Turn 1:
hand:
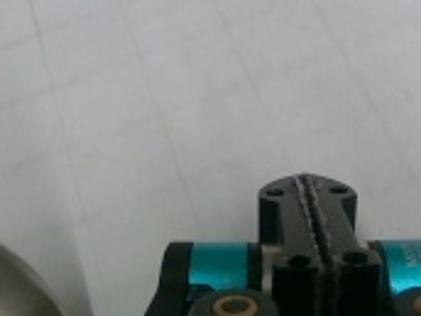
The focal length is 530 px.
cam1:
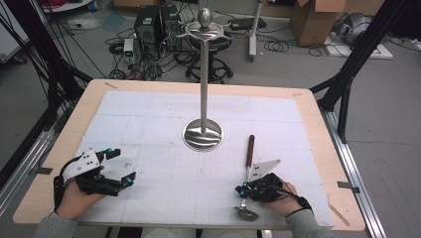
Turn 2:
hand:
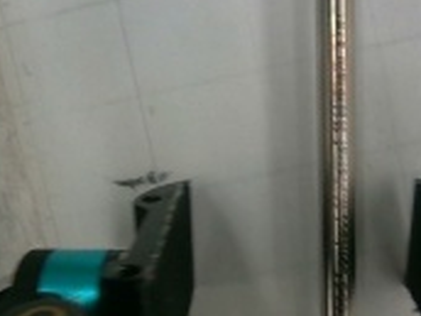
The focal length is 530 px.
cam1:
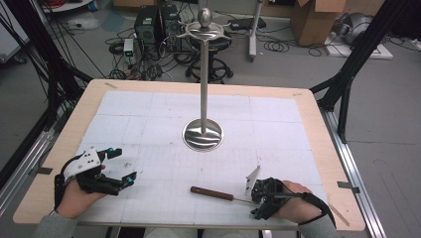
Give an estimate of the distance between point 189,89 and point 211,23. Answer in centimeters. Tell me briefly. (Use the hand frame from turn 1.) My estimate is 2.1 cm.
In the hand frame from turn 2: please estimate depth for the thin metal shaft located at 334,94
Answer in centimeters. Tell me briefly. Somewhere near 10.5 cm.
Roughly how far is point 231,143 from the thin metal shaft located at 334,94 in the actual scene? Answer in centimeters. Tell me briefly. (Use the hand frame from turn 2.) Close to 2.3 cm.
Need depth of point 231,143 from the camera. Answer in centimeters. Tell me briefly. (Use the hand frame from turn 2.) Its depth is about 10.8 cm.
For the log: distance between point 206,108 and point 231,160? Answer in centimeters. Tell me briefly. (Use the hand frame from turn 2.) Estimated: 1.1 cm.
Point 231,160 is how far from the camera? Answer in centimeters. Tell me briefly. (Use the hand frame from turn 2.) That's 10.8 cm.
